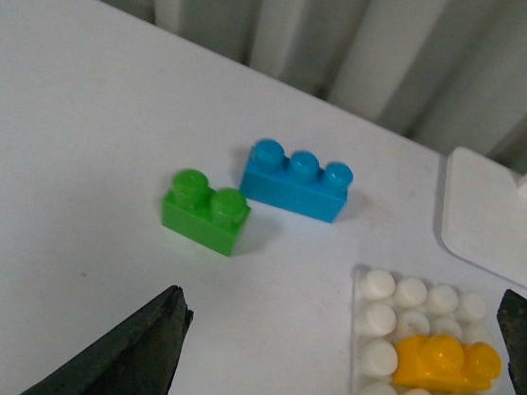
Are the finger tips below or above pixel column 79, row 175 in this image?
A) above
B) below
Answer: B
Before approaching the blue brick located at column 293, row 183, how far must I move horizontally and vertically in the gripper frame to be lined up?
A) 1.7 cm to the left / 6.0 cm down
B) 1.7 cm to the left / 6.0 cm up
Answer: A
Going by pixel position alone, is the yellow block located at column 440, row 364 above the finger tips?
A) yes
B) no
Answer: B
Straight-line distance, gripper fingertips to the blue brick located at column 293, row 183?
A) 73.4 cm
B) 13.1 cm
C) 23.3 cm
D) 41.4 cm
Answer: C
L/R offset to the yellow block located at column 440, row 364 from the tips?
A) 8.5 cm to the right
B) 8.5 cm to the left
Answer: A
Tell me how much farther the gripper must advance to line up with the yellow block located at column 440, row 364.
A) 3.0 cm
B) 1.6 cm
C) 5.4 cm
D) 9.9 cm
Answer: D
